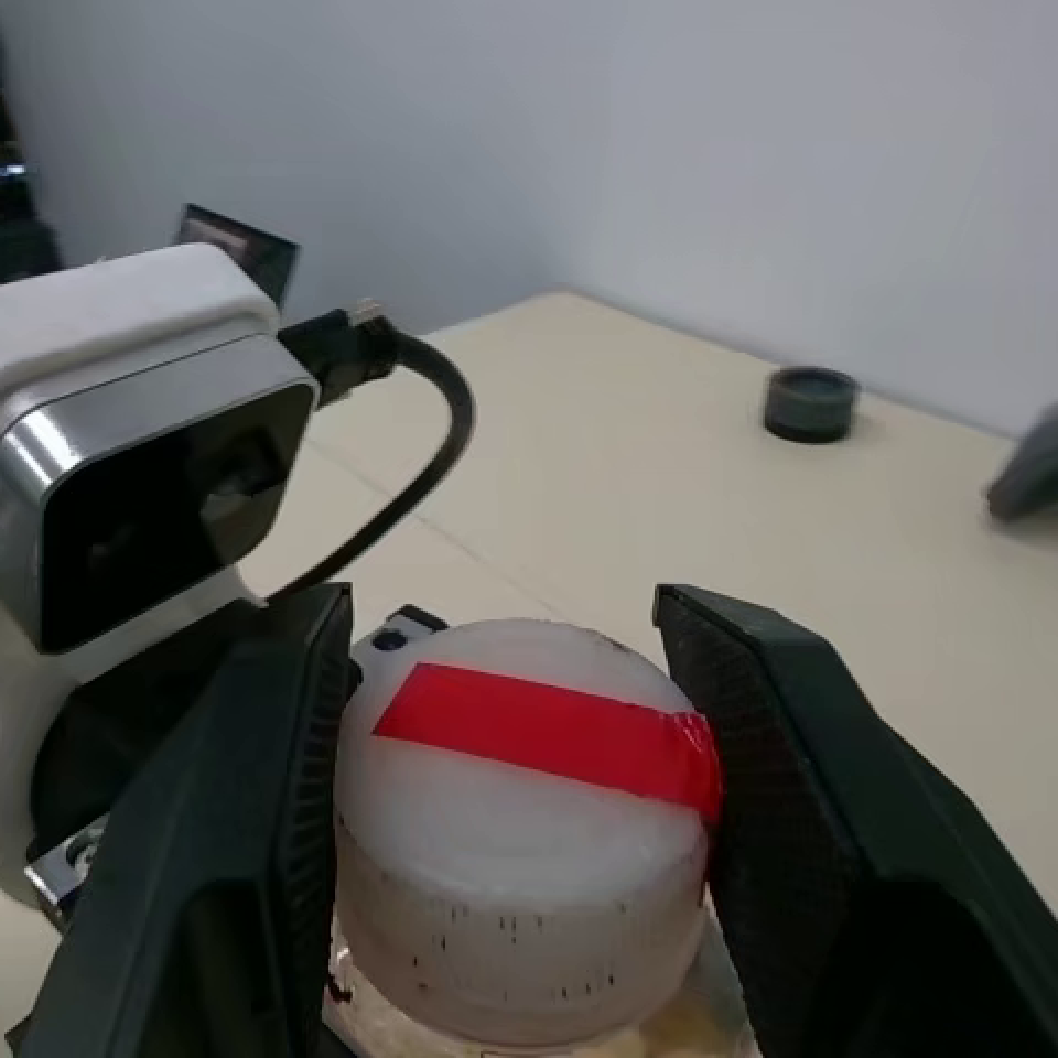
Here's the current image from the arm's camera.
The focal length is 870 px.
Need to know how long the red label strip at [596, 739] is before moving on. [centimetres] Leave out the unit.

3.2

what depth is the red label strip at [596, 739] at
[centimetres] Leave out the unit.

8.2

